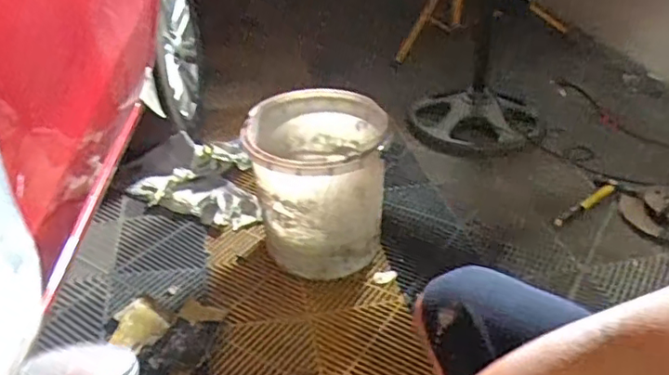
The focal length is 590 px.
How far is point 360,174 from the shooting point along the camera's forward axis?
1.06 meters

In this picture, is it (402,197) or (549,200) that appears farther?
(549,200)

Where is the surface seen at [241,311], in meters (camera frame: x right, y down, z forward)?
(-0.185, 0.245, 1.165)

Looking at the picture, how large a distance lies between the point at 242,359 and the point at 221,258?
0.29m

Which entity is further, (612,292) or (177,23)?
(177,23)

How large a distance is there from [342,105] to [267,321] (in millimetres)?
483

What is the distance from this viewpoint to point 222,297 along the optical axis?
3.921ft

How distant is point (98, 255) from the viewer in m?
1.29

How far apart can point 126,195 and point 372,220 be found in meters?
0.68

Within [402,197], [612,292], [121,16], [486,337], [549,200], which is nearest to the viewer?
[486,337]

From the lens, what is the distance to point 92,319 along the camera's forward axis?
1.14 m

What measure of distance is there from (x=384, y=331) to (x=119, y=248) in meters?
0.63

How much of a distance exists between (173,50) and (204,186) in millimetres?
371

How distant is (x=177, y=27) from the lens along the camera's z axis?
164.4cm

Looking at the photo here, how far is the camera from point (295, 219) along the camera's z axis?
3.802ft

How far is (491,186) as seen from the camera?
1.64 meters

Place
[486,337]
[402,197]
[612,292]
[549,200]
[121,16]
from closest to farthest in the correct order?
[486,337] < [121,16] < [612,292] < [402,197] < [549,200]

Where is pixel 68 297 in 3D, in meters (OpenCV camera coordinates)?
(-0.531, 0.220, 1.176)

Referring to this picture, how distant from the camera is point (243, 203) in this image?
4.701 feet

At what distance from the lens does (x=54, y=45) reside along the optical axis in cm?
96.3

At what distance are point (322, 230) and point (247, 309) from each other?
0.22 metres

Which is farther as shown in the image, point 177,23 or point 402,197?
point 177,23

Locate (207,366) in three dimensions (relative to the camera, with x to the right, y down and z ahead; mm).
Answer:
(-226, 319, 1051)
